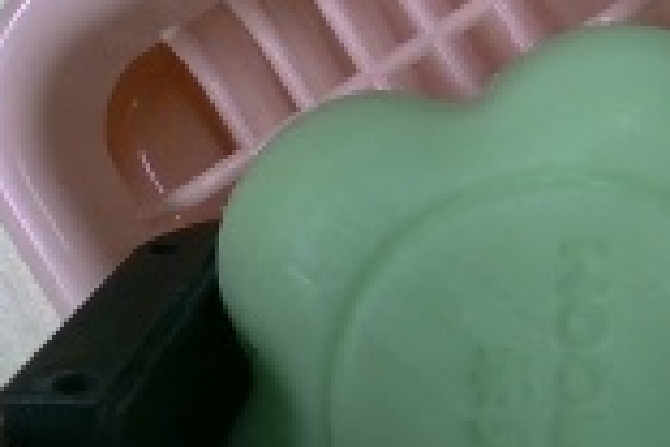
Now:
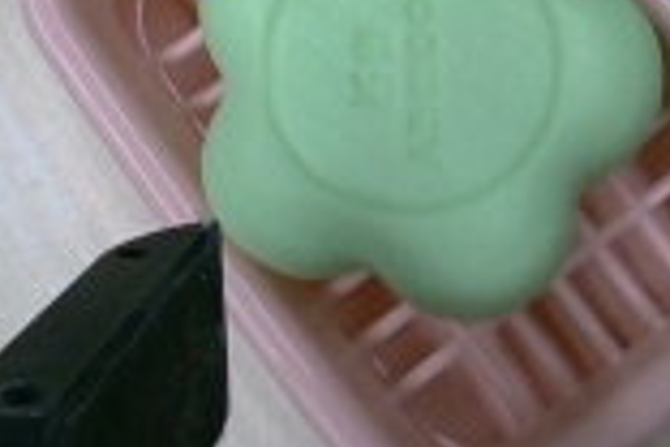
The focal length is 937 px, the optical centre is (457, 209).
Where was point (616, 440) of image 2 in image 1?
out of view
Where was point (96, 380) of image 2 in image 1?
on the gripper
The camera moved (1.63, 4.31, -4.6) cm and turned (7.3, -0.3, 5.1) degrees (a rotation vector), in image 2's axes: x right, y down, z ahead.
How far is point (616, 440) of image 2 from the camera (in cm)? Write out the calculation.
Match in image 1: out of view, so can't triangulate
Depth by eye ≈ 13.7 cm
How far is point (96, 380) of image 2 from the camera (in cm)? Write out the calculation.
Match in image 1: it moves with the camera, so can't triangulate
Depth by eye ≈ 6.8 cm
